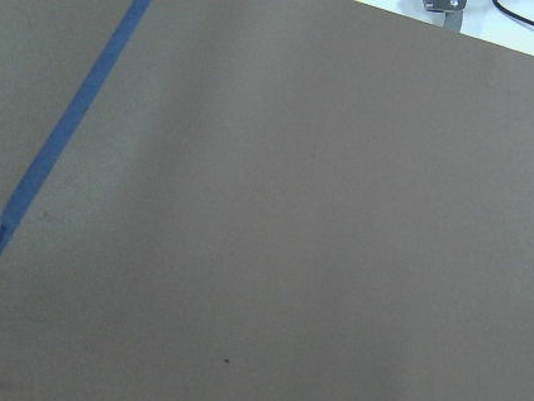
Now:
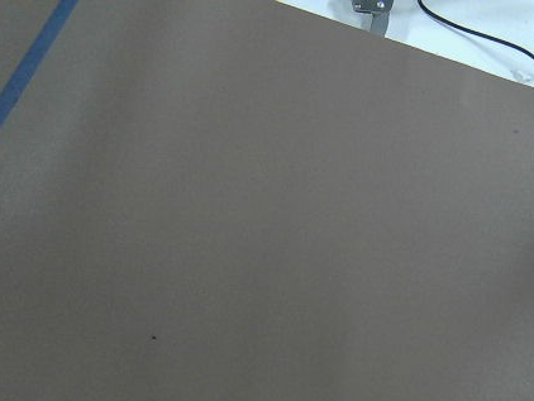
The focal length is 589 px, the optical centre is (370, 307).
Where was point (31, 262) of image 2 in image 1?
[100, 279]
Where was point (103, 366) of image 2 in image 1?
[174, 391]
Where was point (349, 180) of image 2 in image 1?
[432, 189]
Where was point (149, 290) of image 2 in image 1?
[222, 309]
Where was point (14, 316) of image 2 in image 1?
[83, 337]
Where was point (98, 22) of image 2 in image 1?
[168, 26]
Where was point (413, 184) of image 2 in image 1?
[500, 192]
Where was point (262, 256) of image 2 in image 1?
[340, 272]
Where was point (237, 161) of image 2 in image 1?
[312, 170]
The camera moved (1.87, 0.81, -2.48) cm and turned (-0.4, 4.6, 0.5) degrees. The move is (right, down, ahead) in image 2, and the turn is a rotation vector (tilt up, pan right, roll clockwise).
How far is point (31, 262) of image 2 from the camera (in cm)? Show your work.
In image 1: (100, 279)
Lens distortion: small
Without the rotation = (100, 279) rotated by (0.4, -4.6, -0.5) degrees = (40, 276)
Shift in y = 276 − 262 = 14 px
Pixels from centre = 276 − 307 = -31 px
Depth = (focal length × move down − pixels from centre × move ahead) ÷ shift = (589 × 0.81 − (-31) × (-2.48)) ÷ 14 = (477.09 − 76.88) ÷ 14 = 400.21 ÷ 14 = 28.6 cm
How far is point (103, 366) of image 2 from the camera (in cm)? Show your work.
In image 1: (174, 391)
Lens distortion: small
Without the rotation = (174, 391) rotated by (0.4, -4.6, -0.5) degrees = (121, 391)
Shift in y = 391 − 366 = 25 px
Pixels from centre = 391 − 307 = 84 px
Depth = (focal length × move down − pixels from centre × move ahead) ÷ shift = (589 × 0.81 − 84 × (-2.48)) ÷ 25 = (477.09 − (-208.32)) ÷ 25 = 685.41 ÷ 25 = 27.4 cm
